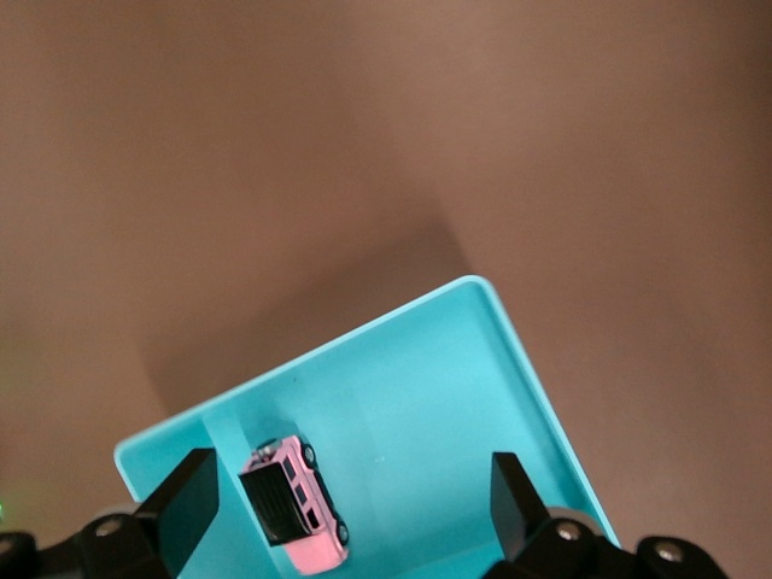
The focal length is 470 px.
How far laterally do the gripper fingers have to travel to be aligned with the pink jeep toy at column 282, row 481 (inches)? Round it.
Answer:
Left 3 inches
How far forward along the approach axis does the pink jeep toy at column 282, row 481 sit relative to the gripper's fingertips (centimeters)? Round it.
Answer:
Roughly 21 centimeters
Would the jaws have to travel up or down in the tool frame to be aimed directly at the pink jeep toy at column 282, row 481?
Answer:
Down
